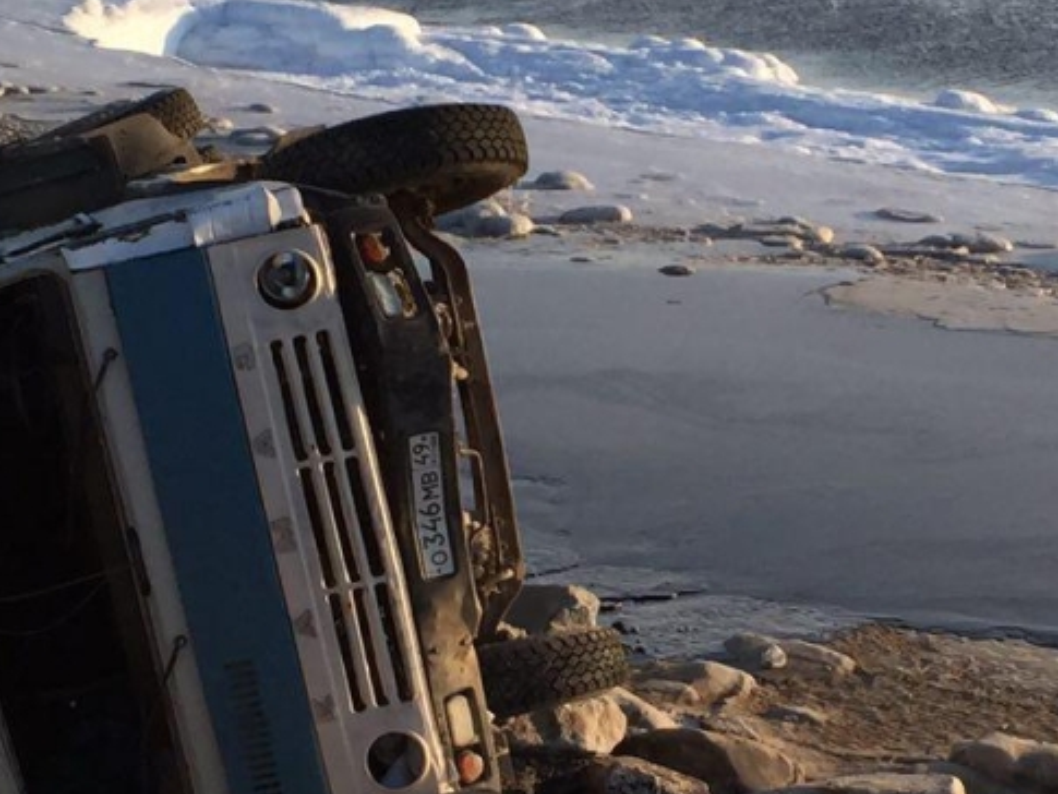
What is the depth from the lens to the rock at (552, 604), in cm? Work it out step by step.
Edge pixels: (509, 606), (600, 612)
Physical size parallel to the image plane ~ 28.1 cm
Apparent size = sqrt((600 - 509)**2 + (612 - 606)**2) = 91 px
Focal length ~ 2430 px
Depth = focal length * physical size / apparent size = 2430 * 28.1 / 91 = 750.4 cm
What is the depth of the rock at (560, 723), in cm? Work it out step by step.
Edge pixels: (511, 749), (628, 719)
Physical size parallel to the image plane ~ 31.4 cm
Apparent size = sqrt((628 - 511)**2 + (749 - 719)**2) = 121 px
Depth = focal length * physical size / apparent size = 2430 * 31.4 / 121 = 630.6 cm
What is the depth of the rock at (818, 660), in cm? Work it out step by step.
Edge pixels: (780, 651), (857, 665)
Physical size parallel to the image plane ~ 24.4 cm
Apparent size = sqrt((857 - 780)**2 + (665 - 651)**2) = 78 px
Depth = focal length * physical size / apparent size = 2430 * 24.4 / 78 = 760.2 cm
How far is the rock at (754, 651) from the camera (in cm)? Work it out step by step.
Edge pixels: (722, 641), (789, 666)
Physical size parallel to the image plane ~ 22.3 cm
Apparent size = sqrt((789 - 722)**2 + (666 - 641)**2) = 72 px
Depth = focal length * physical size / apparent size = 2430 * 22.3 / 72 = 752.6 cm
